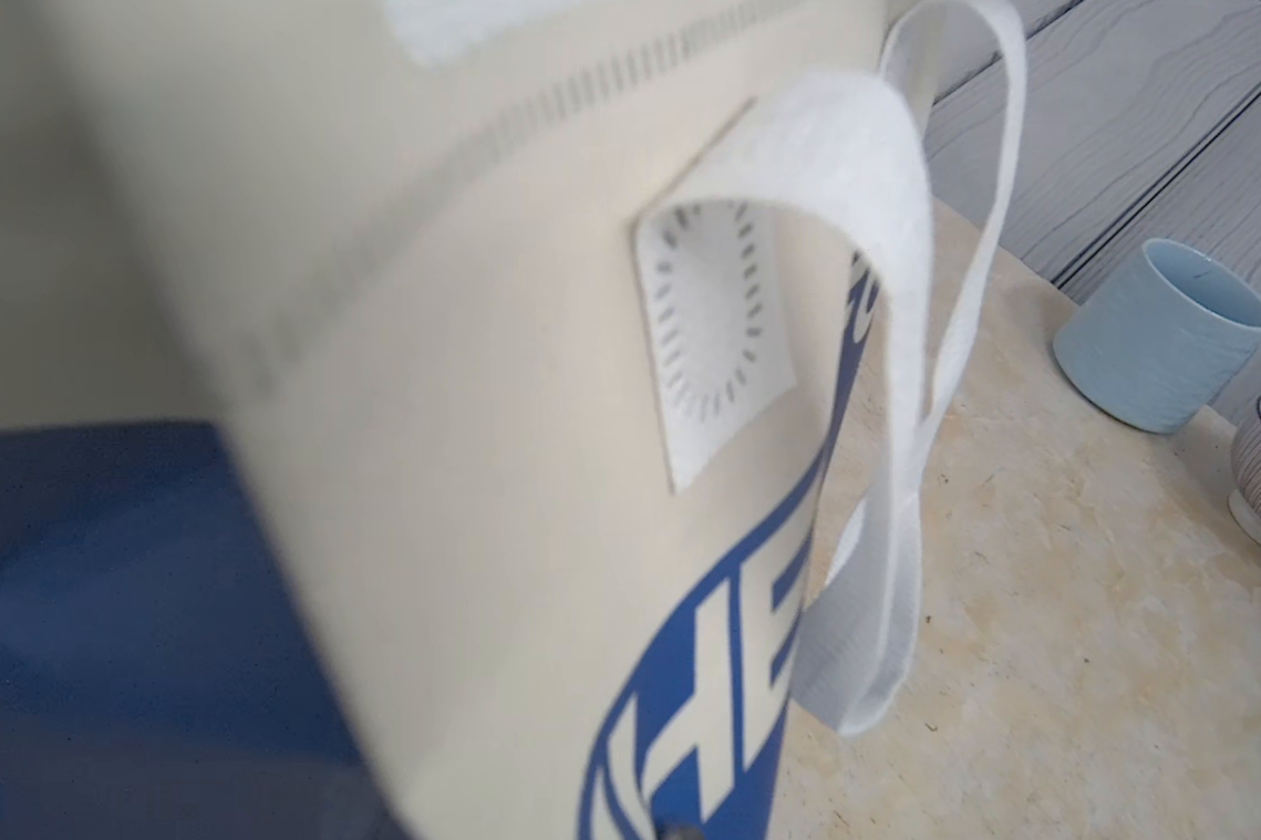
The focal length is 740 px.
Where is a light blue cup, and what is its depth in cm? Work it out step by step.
Pixel: (1156, 342)
Edge pixels: (1098, 405), (1225, 267)
Apparent size = sqrt((1225 - 1098)^2 + (405 - 267)^2) = 188 px
True size: about 12.4 cm
Depth = focal length * true size / apparent size = 740 * 12.4 / 188 = 48.8 cm
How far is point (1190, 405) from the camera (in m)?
0.489
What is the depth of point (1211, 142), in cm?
55.7
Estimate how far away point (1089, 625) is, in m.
0.375
